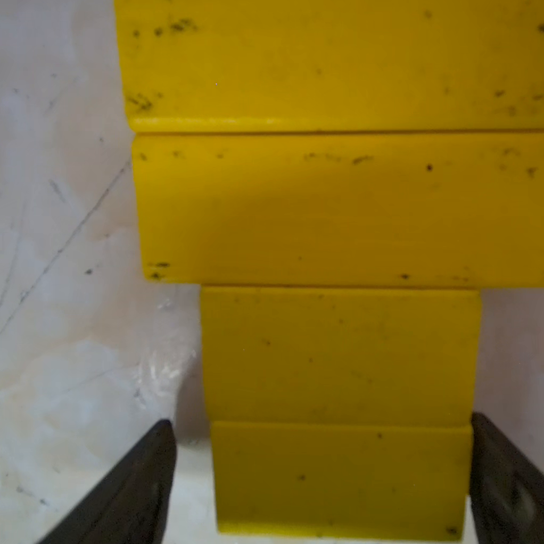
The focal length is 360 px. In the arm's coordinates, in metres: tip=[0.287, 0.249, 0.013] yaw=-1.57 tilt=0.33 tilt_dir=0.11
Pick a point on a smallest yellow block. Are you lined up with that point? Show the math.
Smallest yellow block: pixel (339, 480)
Where the gripper would land: (308, 447)
Offset right in the image ≈ 0.008 m
Offset up in the image ≈ 0.001 m
Image right, in the arm's axes = (cos(yaw), sin(yaw)) = (cos(-1.57), sin(-1.57)) = (0.001, -1.000)
Image up, in the arm's axes = (-sin(yaw), cos(yaw)) = (1.000, 0.001)
Move = offset right × image right + offset up × image up = 0.008 × (0.001, -1.000) + 0.001 × (1.000, 0.001) = (0.001, -0.008) m
Target = tip + move = (0.287, 0.249) + (0.001, -0.008) = (0.288, 0.241) m
Distance to move = √(0.001² + (-0.008)²) = 0.008 m
Lined up (within 0.02 m)? 0.008 < 0.02, so yes
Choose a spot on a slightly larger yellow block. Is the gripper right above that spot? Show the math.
Slightly larger yellow block: pixel (339, 355)
Where the gripper would land: (308, 447)
Offset right in the image ≈ 0.007 m
Offset up in the image ≈ 0.030 m
Image right, in the arm's axes = (cos(yaw), sin(yaw)) = (cos(-1.57), sin(-1.57)) = (0.001, -1.000)
Image up, in the arm's axes = (-sin(yaw), cos(yaw)) = (1.000, 0.001)
Move = offset right × image right + offset up × image up = 0.007 × (0.001, -1.000) + 0.030 × (1.000, 0.001) = (0.030, -0.007) m
Target = tip + move = (0.287, 0.249) + (0.030, -0.007) = (0.317, 0.242) m
Distance to move = √(0.030² + (-0.007)²) = 0.031 m
Lined up (within 0.02 m)? 0.031 ≥ 0.02, so no
